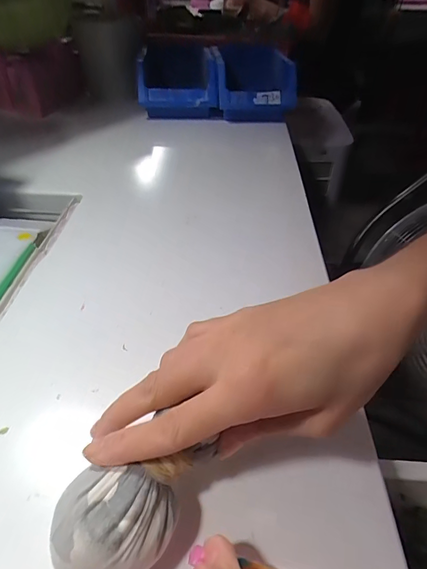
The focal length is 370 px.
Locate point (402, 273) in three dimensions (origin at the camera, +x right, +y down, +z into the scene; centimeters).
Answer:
(9.0, -0.5, 17.7)

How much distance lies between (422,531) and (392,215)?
70.7 cm

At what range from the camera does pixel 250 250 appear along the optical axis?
0.891 metres

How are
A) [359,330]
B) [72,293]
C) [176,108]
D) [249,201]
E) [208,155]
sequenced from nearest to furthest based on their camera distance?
[359,330]
[176,108]
[208,155]
[249,201]
[72,293]

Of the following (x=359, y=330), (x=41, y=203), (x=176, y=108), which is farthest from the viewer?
(x=176, y=108)

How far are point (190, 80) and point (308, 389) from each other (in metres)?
0.661

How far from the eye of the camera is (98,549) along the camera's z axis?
144mm

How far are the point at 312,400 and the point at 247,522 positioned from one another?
82 millimetres

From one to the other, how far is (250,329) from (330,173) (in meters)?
0.649

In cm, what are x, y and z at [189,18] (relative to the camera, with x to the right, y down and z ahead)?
(-4.8, -54.1, 76.0)

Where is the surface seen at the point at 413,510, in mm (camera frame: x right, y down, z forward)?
(145, 164, 271)

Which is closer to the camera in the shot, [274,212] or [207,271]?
[274,212]

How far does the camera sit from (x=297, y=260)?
2.976 ft

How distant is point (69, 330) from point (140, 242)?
29.5 centimetres

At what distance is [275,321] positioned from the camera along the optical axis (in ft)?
0.536

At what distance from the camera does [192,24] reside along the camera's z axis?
0.746 meters

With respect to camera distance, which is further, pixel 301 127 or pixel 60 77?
pixel 301 127

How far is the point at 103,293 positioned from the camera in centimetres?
94.2

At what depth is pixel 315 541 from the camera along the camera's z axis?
0.179m

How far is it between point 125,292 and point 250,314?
821mm

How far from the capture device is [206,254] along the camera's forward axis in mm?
916

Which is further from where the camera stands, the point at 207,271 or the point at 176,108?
the point at 207,271

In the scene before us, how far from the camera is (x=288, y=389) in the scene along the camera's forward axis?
147mm
